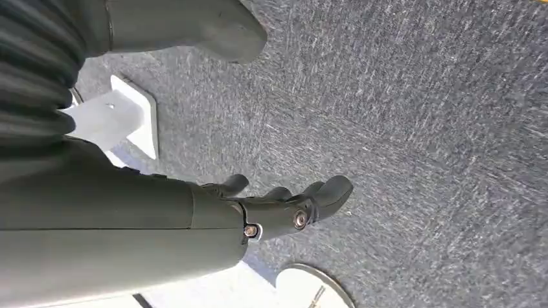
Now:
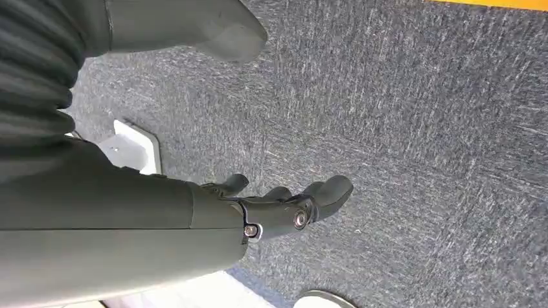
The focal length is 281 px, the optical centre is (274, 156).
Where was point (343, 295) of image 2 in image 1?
[326, 271]
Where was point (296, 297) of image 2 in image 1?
[280, 267]
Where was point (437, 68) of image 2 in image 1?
[454, 58]
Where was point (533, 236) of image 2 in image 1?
[518, 236]
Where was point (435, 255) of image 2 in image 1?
[420, 244]
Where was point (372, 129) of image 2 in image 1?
[377, 114]
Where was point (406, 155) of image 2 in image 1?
[408, 144]
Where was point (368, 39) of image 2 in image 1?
[387, 18]
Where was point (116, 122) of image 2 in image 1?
[113, 77]
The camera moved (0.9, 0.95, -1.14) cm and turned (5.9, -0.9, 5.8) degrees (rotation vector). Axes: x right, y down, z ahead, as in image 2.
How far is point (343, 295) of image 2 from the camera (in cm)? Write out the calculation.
Same point in image 1: (326, 271)
Lens distortion: small
Corrected for the turn = (326, 271) rotated by (-5.9, 0.9, -5.8) degrees = (347, 300)
Disparity in y = 300 - 295 = 5 px, too small to triangulate
Depth by eye ≈ 92.4 cm
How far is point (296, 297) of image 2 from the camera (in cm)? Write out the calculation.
Same point in image 1: (280, 267)
Lens distortion: small
Corrected for the turn = (280, 267) rotated by (-5.9, 0.9, -5.8) degrees = (298, 301)
Disparity in y = 301 - 297 = 4 px, too small to triangulate
Depth by eye ≈ 107.2 cm
